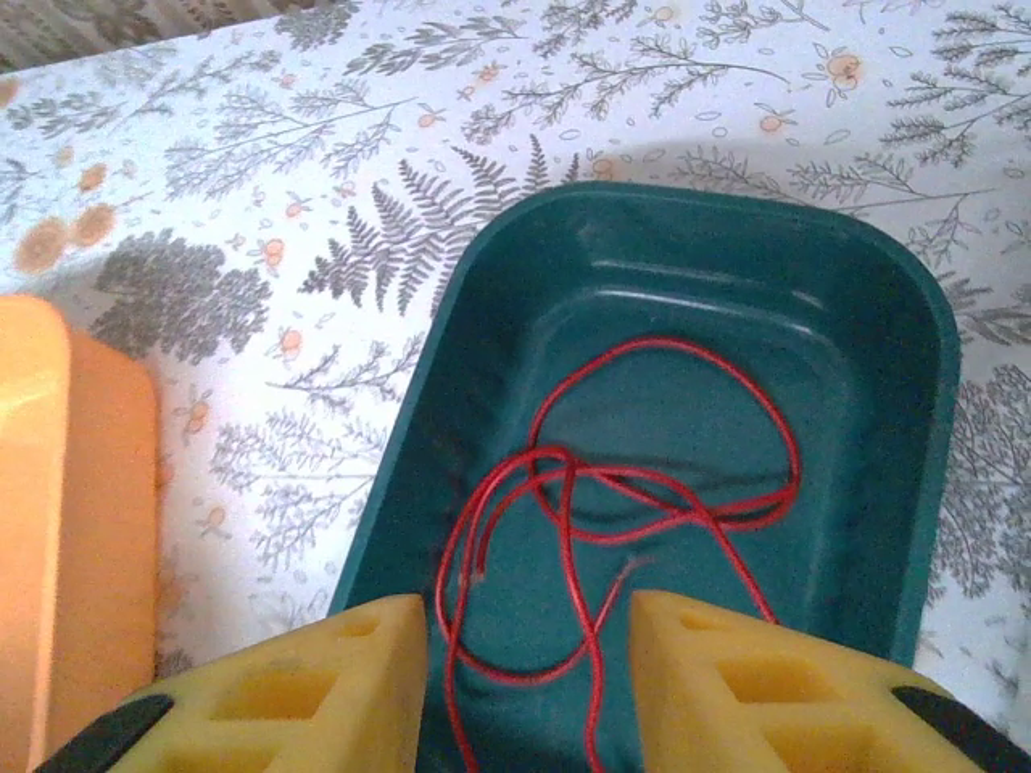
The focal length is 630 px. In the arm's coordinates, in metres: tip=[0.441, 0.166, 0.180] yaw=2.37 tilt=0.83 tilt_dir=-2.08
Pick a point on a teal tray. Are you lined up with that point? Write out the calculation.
Teal tray: at (870, 419)
Going straight down, the gripper lands at: (639, 619)
Gap right in the picture: about 0.089 m
Gap up in the picture: about 0.066 m
Picture right, in the arm's axes = (cos(yaw), sin(yaw)) = (cos(2.37), sin(2.37)) = (-0.717, 0.697)
Picture up, in the arm's axes = (-sin(yaw), cos(yaw)) = (-0.697, -0.717)
Move = gap right * picture right + gap up * picture up = 0.089 * (-0.717, 0.697) + 0.066 * (-0.697, -0.717) = (-0.110, 0.015) m
Target = tip + move = (0.441, 0.166) + (-0.110, 0.015) = (0.331, 0.181) m
Length of the move = sqrt((-0.110)^2 + 0.015^2) = 0.111 m
Lined up (within 0.02 m)? 0.111 >= 0.02, so no
